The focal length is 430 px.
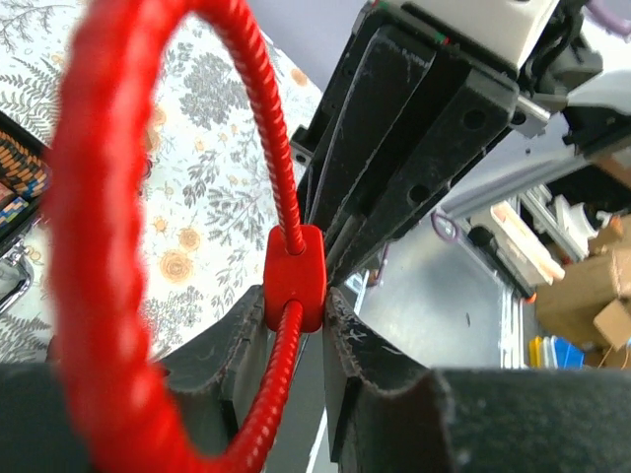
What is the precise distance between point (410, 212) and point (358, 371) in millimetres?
103

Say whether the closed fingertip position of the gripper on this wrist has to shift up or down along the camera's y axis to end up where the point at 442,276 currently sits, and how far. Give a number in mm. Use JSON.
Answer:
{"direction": "down", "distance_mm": 58}

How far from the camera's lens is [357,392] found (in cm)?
6.6

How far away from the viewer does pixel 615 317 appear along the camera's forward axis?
2776mm

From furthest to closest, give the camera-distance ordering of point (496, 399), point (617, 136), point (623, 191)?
point (623, 191), point (617, 136), point (496, 399)

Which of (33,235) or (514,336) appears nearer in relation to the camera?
(33,235)

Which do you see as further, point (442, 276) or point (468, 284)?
point (468, 284)

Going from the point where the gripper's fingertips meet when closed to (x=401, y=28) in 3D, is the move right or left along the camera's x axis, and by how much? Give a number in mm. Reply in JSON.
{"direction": "right", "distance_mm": 38}

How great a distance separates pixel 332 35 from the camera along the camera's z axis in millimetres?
769

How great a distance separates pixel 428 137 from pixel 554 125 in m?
0.387

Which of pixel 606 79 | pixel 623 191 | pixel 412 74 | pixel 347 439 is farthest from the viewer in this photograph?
pixel 623 191

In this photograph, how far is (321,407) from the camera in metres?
0.529

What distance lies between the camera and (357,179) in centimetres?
16.6

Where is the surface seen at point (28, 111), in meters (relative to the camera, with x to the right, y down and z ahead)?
(-0.303, -0.131, 0.431)

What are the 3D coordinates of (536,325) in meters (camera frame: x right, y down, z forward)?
(1.559, 0.630, 3.031)

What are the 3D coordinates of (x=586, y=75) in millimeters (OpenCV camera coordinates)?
(171, -102, 274)

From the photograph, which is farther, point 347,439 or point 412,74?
point 412,74

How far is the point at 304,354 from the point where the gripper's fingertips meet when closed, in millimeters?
417

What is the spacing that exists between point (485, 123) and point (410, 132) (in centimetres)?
2.7

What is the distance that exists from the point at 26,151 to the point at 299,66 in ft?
1.821

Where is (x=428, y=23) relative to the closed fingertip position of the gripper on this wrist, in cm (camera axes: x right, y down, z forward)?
(4.8, -9.5, 0.1)

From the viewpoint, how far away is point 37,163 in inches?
14.98

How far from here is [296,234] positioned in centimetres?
12.0

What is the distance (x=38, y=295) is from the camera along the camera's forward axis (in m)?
0.373

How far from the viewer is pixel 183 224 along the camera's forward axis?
50.5cm

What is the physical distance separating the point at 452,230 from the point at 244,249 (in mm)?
544

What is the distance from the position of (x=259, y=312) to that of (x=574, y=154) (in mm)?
468
